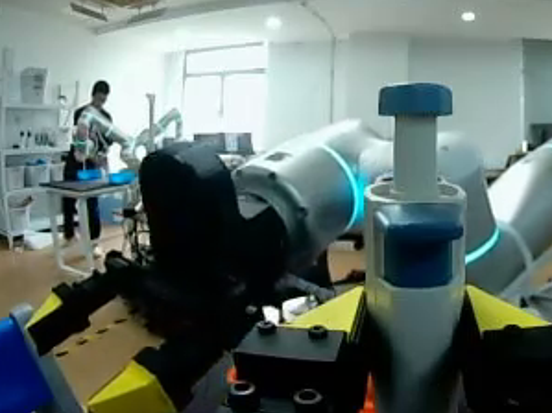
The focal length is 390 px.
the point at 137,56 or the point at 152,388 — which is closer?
the point at 152,388

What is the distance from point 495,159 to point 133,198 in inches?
170.20

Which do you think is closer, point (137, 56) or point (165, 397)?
point (165, 397)

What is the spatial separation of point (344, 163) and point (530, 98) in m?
5.284

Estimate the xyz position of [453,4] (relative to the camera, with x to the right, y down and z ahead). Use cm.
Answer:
(171.6, -207.3, 331.2)

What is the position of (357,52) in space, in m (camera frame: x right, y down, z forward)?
(1.026, -2.060, 4.888)

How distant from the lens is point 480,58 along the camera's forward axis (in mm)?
4363

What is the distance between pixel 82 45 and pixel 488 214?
552.0cm

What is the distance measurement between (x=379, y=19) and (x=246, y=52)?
228.5 centimetres

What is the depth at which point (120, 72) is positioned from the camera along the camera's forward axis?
207.13 inches

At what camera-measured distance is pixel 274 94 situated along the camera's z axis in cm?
542.3

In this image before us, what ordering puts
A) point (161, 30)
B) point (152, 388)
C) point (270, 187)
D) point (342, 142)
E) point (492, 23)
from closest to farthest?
point (152, 388), point (270, 187), point (342, 142), point (492, 23), point (161, 30)

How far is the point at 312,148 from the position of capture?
13.53 inches

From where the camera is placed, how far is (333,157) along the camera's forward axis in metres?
0.341

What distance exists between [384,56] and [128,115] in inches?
149.94

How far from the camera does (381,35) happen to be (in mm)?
4734

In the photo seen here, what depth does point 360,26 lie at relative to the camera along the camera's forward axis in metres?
4.426

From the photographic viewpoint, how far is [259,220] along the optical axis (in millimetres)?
259

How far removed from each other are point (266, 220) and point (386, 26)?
4.862 m

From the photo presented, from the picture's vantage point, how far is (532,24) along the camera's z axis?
136.55 inches

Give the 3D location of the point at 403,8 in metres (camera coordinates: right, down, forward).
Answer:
(1.253, -2.096, 3.595)

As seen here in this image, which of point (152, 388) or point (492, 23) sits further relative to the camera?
point (492, 23)

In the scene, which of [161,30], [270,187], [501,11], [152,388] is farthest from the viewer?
[161,30]
